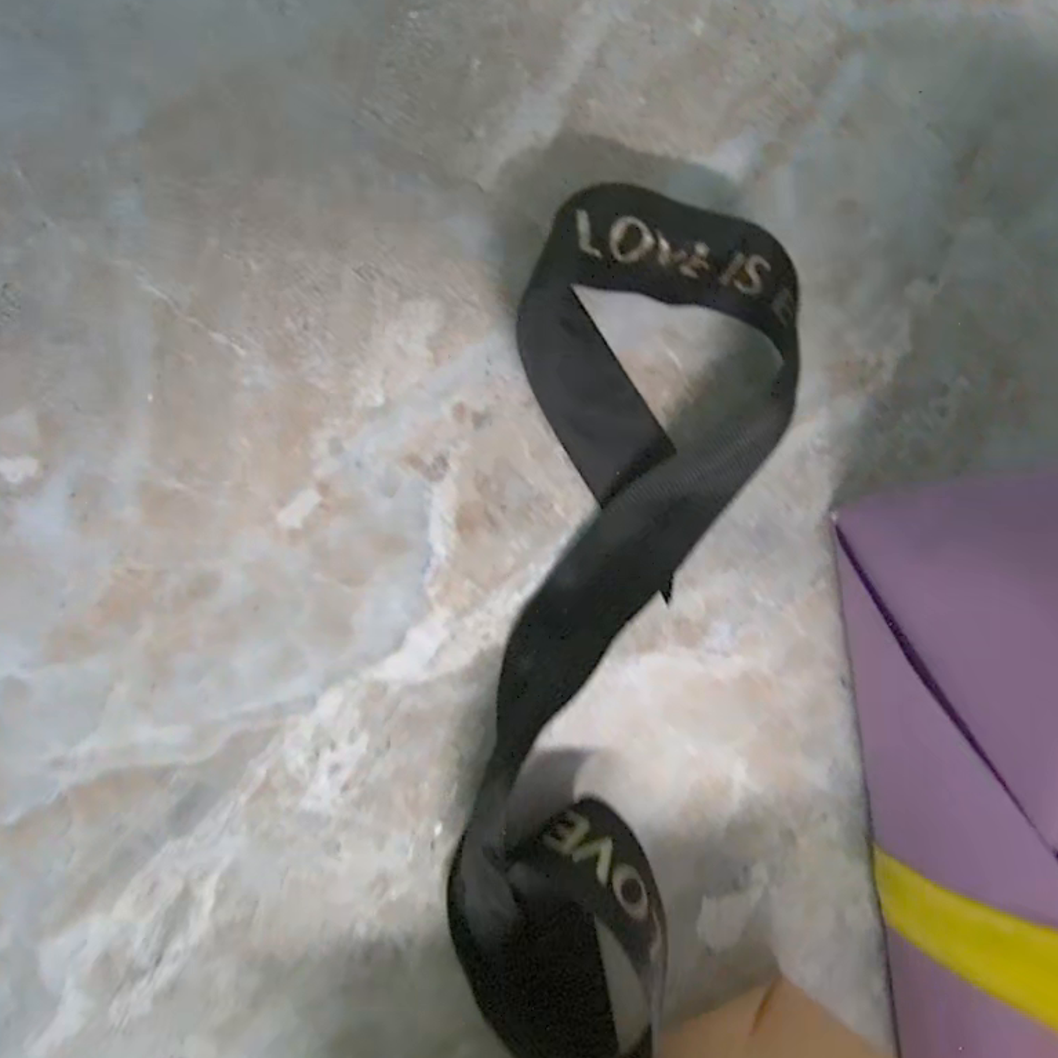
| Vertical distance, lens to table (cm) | 22.2 |
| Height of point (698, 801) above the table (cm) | 0.0 |
